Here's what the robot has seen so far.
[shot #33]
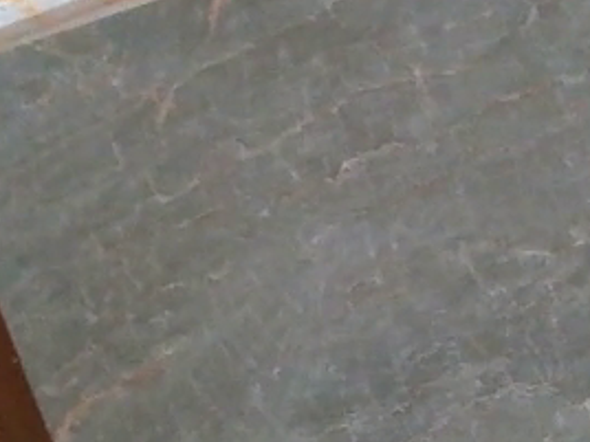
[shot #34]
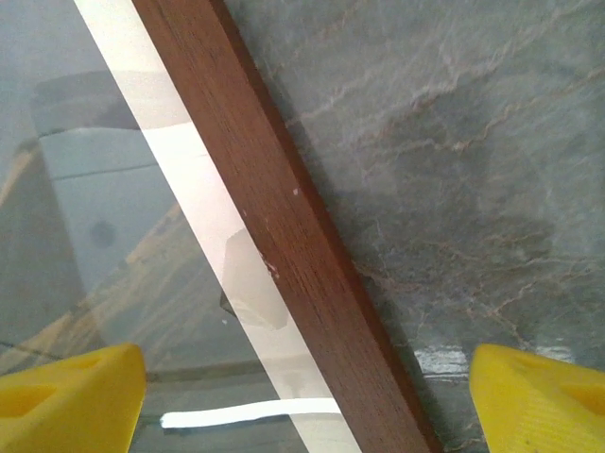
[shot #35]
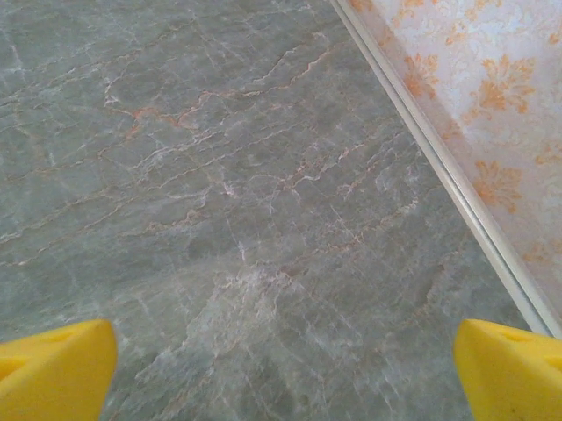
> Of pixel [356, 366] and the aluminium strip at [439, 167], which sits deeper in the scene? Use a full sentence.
Of pixel [356, 366] and the aluminium strip at [439, 167], the one sitting further away is the aluminium strip at [439, 167].
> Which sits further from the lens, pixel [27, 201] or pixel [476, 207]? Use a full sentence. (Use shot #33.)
Given pixel [476, 207] and pixel [27, 201], the farther one from the lens is pixel [27, 201].
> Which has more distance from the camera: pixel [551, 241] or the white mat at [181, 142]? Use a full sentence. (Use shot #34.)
Of the pair the white mat at [181, 142] and pixel [551, 241], the one farther out is the white mat at [181, 142].
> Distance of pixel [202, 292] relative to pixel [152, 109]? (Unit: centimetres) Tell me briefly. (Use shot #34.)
Pixel [152, 109] and pixel [202, 292] sit about 7.0 centimeters from each other.
